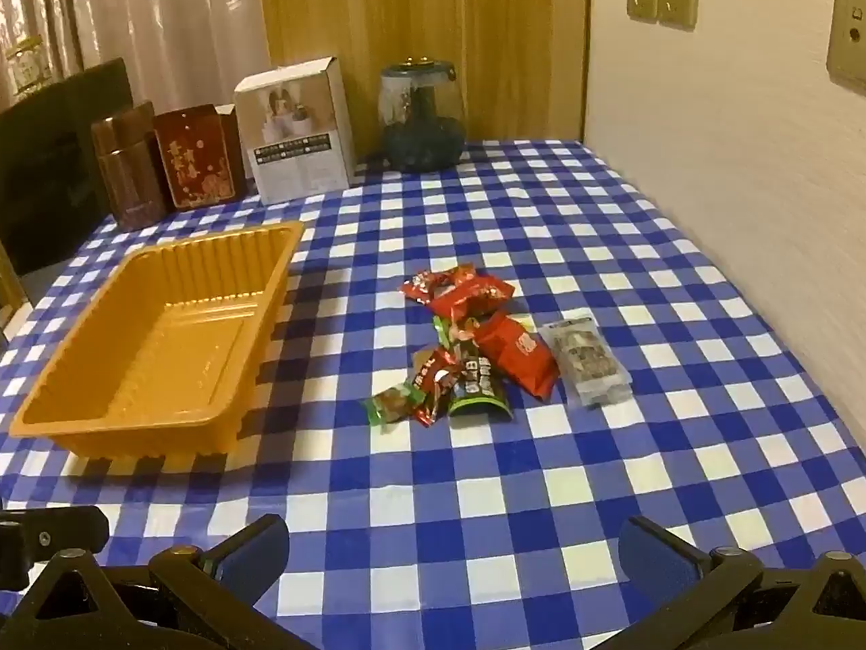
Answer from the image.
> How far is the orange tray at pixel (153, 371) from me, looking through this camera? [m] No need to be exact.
0.42 m.
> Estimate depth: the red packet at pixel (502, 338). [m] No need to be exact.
0.36 m.
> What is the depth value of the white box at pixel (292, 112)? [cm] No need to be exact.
58 cm.
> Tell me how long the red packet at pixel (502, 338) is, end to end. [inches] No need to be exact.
3 in.
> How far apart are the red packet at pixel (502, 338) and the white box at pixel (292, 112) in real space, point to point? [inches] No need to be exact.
19 in.
